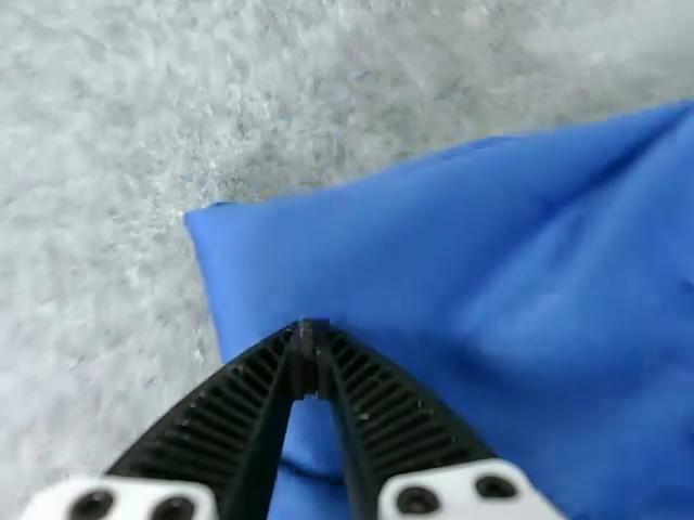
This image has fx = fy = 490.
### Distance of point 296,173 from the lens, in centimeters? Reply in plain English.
About 14.0 cm.

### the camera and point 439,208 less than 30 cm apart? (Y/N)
Y

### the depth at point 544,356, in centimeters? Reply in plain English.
I'd estimate 13.1 cm.

